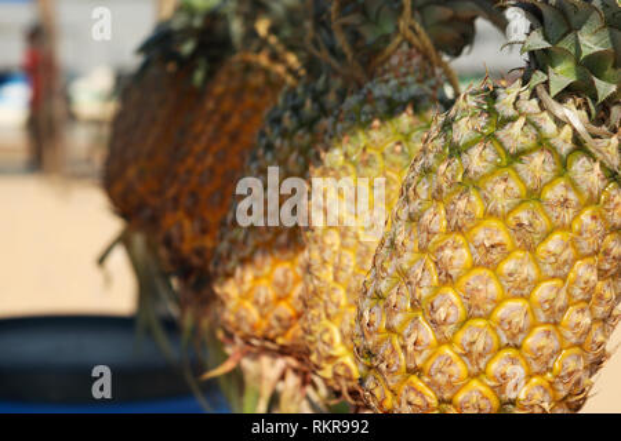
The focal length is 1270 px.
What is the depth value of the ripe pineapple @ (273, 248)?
approximately 76.2 cm
